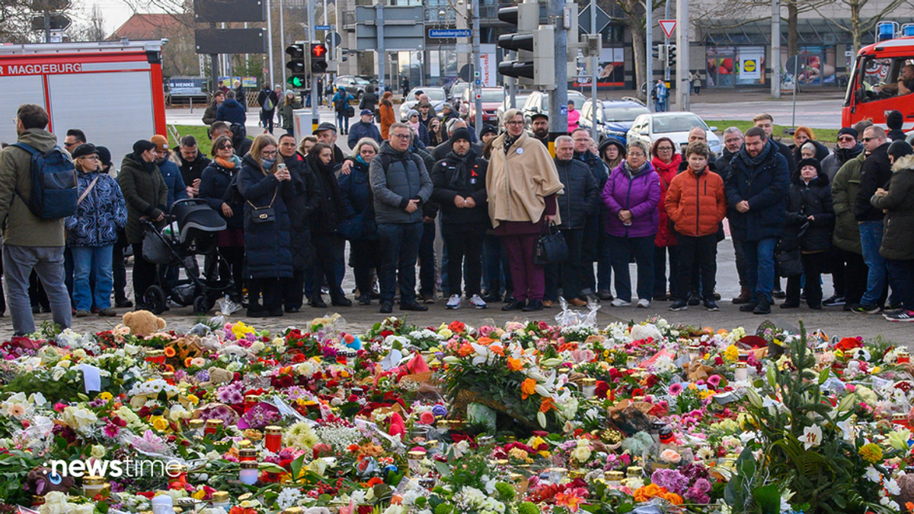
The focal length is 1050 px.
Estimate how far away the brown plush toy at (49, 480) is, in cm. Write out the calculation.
Endpoints: (26, 475), (71, 487)
True span ~ 19.5 cm
Span in the image = sqrt((71 - 26)**2 + (487 - 475)**2) = 47 px
Distance = focal length * true span / span in the image = 1050 * 19.5 / 47 = 435.6 cm
